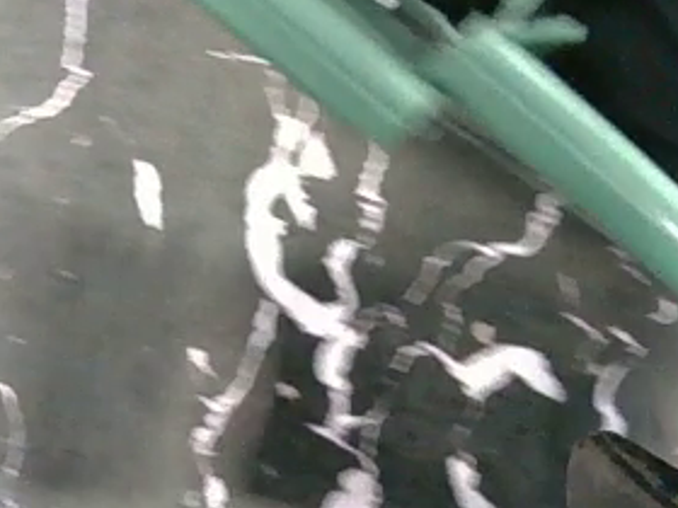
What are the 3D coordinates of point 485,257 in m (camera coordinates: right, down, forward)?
(0.022, 0.001, 0.160)

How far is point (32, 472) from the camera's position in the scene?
176 mm

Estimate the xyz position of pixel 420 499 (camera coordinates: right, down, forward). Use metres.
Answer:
(0.013, 0.040, 0.168)

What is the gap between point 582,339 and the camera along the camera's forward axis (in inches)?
6.32

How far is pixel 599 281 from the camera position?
0.16 metres

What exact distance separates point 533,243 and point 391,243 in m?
0.02

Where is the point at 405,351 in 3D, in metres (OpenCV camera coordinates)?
(0.010, 0.016, 0.164)

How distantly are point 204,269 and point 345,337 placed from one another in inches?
0.97

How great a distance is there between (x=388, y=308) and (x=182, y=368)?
35 mm

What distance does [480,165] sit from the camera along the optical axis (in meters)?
0.16

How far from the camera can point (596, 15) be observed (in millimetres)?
143

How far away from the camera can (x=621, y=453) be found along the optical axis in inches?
5.07

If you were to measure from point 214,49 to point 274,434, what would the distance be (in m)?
0.06

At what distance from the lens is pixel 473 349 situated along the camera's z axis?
16.3 centimetres

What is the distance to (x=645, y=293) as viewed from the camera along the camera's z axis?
15.8 centimetres

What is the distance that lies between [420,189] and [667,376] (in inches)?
1.86

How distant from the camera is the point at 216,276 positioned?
0.17 meters
